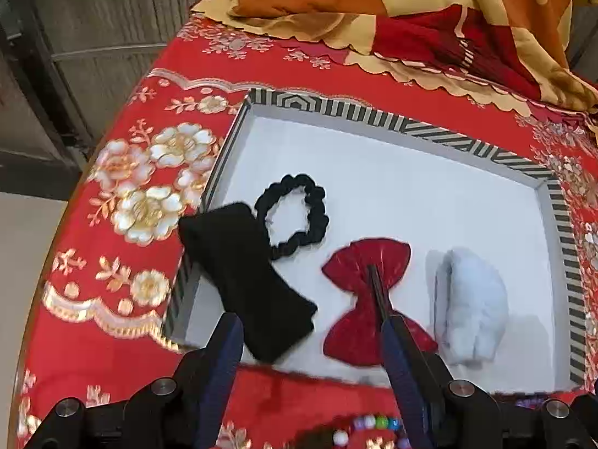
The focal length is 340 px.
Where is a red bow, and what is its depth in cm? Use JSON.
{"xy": [352, 341], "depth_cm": 22.2}
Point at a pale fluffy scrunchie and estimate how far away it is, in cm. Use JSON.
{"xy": [468, 291], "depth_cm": 21.9}
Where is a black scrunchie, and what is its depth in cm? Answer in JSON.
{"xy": [313, 234], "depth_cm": 25.7}
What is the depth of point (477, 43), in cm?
41.1
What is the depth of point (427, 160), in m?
0.314
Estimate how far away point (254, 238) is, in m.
0.220
